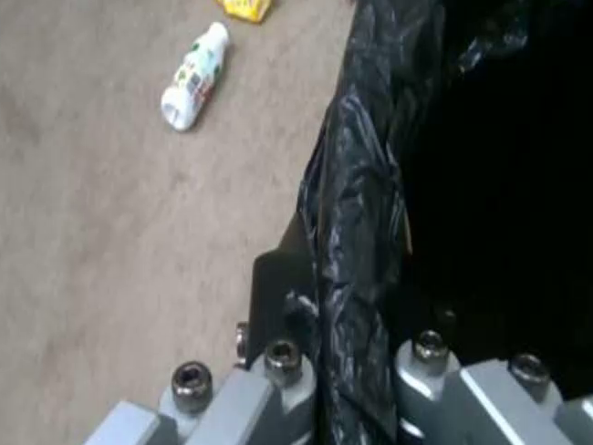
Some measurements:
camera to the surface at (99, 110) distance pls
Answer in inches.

26.7

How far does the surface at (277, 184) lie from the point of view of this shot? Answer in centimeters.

57.2

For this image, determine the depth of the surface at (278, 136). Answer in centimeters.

61.3

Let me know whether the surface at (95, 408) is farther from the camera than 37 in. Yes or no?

no

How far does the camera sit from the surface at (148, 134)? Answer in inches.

25.3

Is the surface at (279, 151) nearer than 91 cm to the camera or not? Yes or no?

yes

